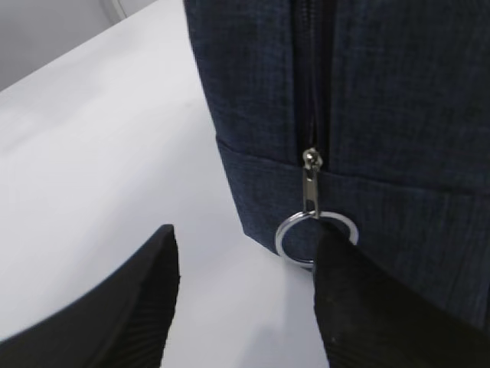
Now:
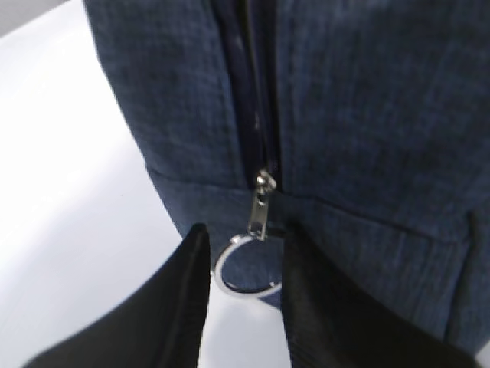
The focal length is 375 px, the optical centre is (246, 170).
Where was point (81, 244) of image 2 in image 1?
[139, 233]
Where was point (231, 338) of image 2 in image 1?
[279, 310]
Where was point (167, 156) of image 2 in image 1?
[232, 129]
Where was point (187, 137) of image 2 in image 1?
[250, 110]
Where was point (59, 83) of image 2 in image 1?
[112, 97]
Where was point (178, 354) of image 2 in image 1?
on the gripper
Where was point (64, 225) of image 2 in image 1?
[123, 218]
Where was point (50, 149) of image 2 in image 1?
[107, 154]
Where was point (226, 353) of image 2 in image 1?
[274, 323]
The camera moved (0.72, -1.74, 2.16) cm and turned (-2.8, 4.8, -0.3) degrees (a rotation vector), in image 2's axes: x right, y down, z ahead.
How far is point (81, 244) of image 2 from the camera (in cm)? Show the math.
Match in image 1: (139, 233)
Lens distortion: small
With the camera's turn undone = (139, 233) rotated by (2.8, -4.8, 0.3) degrees = (105, 215)
Disparity in y = 215 - 244 = -29 px
Pixels from centre = 215 - 170 = 45 px
Depth = (focal length * move down - pixels from centre * move ahead) / disparity = (375 * (-1.74) - 45 * 2.16) / (-29) = (-652.5 - 97.2) / (-29) = -749.7 / (-29) = 25.9 cm
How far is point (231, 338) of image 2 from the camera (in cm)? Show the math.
Match in image 1: (279, 310)
Lens distortion: small
With the camera's turn undone = (279, 310) rotated by (2.8, -4.8, 0.3) degrees = (247, 289)
Disparity in y = 289 - 338 = -49 px
Pixels from centre = 289 - 170 = 119 px
Depth = (focal length * move down - pixels from centre * move ahead) / disparity = (375 * (-1.74) - 119 * 2.16) / (-49) = (-652.5 - 257.04) / (-49) = -909.54 / (-49) = 18.6 cm
